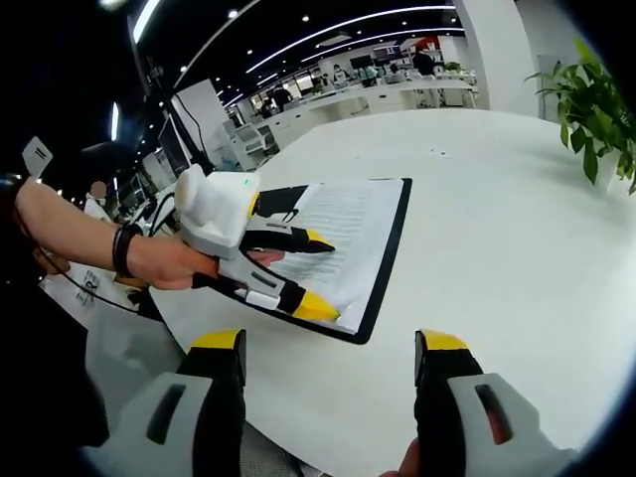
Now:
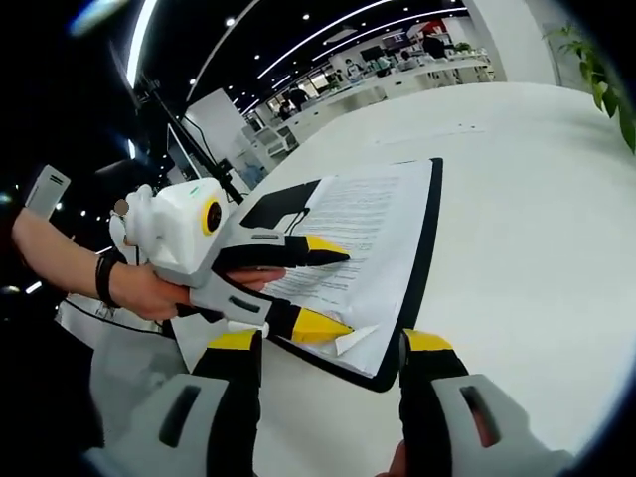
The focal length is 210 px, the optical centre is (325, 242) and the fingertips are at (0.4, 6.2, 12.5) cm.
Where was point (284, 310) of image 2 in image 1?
[294, 290]
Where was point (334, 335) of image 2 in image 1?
[329, 314]
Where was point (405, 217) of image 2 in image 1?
[378, 224]
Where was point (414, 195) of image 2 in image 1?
[386, 207]
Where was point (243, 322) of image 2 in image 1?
[263, 293]
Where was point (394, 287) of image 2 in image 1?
[368, 274]
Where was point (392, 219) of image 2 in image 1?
[367, 224]
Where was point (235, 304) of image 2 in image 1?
[256, 278]
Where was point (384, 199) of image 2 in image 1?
[361, 208]
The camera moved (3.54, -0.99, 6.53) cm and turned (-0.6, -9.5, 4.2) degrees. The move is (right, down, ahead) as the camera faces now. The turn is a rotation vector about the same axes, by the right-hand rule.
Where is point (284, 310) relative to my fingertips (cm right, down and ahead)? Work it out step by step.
In image 1: (294, 290)
Lens distortion: small
Corrected for the turn = (294, 290) rotated by (0.6, 9.5, -4.2) degrees = (333, 288)
Disparity in x = 333 - 284 = 49 px
Pixels from centre = 333 - 325 = 8 px
Depth = (focal length · move right - pixels from centre · move ahead) / disparity = (210 · 3.54 - 8 · 6.53) / 49 = (743.4 - 52.24) / 49 = 691.16 / 49 = 14.1 cm
Right of the camera ≈ -2.9 cm
Down from the camera ≈ 4.8 cm
From the fingertips = (right, down, depth) - fingertips = (-2.9, 4.8, 14.1) - (0.4, 6.2, 12.5) = (-3.3, -1.4, 1.6) cm
Would the fingertips close on that exact spot? no
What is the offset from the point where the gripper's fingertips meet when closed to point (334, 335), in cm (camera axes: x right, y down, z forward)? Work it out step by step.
In image 1: (329, 314)
Lens distortion: too large to triangulate
Depth by eye ≈ 15.3 cm
Right of the camera ≈ 0.7 cm
Down from the camera ≈ 7.3 cm
From the fingertips = (right, down, depth) - fingertips = (0.7, 7.3, 15.3) - (0.4, 6.2, 12.5) = (0.3, 1.1, 2.8) cm
Would the fingertips close on that exact spot? no
